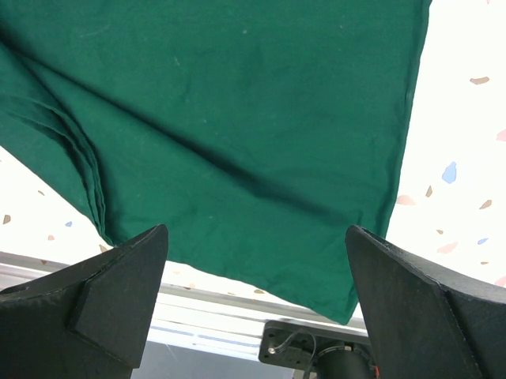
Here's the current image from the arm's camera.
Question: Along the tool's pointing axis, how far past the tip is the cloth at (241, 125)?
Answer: 5.3 inches

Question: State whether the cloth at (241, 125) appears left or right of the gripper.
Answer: left

